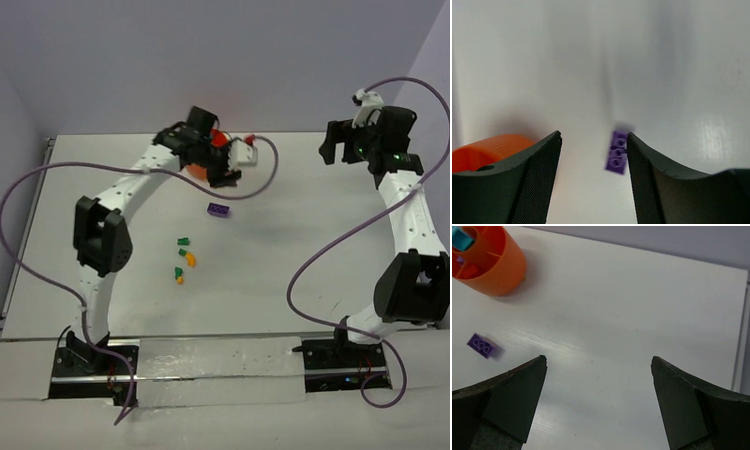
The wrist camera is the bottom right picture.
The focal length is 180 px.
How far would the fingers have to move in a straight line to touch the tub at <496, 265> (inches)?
~13.1 inches
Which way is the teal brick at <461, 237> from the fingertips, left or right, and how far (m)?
left: 0.255 metres
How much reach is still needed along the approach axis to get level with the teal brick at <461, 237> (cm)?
~26.4 centimetres
